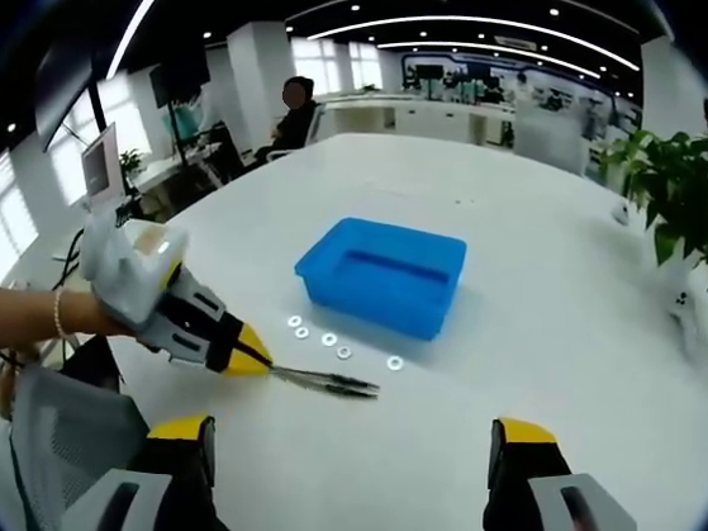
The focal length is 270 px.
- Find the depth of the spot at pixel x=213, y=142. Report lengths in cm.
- approx. 197.2 cm
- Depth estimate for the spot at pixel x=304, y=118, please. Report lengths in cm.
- approx. 170.3 cm
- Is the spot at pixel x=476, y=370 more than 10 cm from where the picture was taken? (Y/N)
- Y
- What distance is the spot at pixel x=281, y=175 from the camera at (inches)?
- approx. 28.4 in
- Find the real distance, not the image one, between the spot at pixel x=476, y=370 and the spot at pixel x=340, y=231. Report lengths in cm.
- approx. 23.5 cm
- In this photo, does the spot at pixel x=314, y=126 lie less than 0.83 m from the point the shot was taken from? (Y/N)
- N
